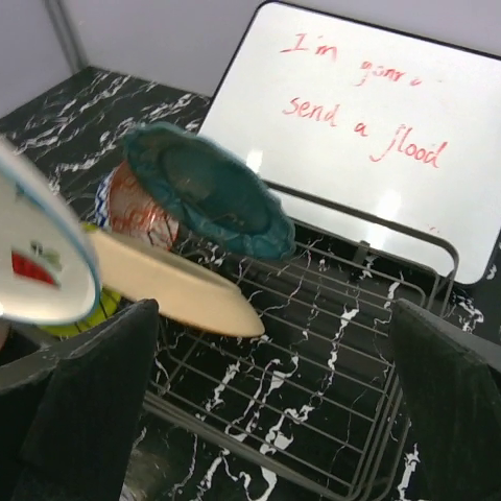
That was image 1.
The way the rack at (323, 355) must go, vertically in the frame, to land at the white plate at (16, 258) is up.
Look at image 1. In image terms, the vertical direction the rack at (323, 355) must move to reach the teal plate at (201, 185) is up.
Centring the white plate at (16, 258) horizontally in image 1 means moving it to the right.
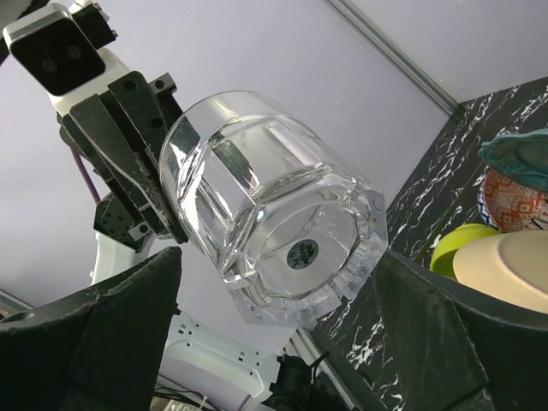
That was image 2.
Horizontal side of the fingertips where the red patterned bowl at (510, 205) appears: right
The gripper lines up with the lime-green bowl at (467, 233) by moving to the right.
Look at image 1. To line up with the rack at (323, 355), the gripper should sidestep right.
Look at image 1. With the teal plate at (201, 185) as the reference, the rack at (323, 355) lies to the right in the picture.
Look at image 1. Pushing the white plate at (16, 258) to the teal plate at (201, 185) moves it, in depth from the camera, farther
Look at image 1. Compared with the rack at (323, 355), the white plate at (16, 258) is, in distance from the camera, closer.
